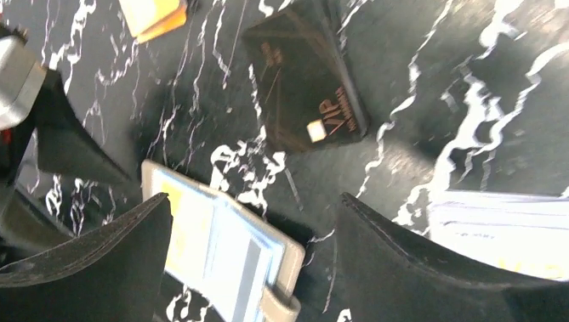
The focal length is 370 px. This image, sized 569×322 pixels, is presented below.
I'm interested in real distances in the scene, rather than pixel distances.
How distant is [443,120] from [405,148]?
1.00 inches

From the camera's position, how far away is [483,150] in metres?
0.198

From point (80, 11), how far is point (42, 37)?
0.071 metres

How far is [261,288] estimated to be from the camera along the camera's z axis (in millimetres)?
260

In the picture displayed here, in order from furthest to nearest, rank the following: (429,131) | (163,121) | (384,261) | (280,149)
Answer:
(163,121), (280,149), (429,131), (384,261)

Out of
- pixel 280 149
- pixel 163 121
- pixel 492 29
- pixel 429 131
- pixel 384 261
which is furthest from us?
pixel 163 121

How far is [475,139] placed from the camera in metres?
0.199

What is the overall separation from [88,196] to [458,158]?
1.150 ft

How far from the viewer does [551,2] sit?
0.170 m

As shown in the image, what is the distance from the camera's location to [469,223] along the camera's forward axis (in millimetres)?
200

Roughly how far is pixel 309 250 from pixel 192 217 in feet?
0.317

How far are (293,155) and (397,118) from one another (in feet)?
0.237

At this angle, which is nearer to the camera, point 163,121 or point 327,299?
point 327,299

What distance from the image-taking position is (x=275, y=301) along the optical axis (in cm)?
25.3

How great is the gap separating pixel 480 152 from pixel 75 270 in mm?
195

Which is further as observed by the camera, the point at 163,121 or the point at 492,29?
the point at 163,121

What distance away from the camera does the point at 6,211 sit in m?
0.183

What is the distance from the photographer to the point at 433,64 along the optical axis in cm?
19.8

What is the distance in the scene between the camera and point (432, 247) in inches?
3.68

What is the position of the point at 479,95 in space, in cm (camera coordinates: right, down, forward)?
(9.8, -3.3, 19.2)

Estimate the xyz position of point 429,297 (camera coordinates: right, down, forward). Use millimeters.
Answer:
(26, 25, 70)

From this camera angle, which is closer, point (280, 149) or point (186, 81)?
point (280, 149)

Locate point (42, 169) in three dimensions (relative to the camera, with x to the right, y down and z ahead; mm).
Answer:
(-203, 7, 294)
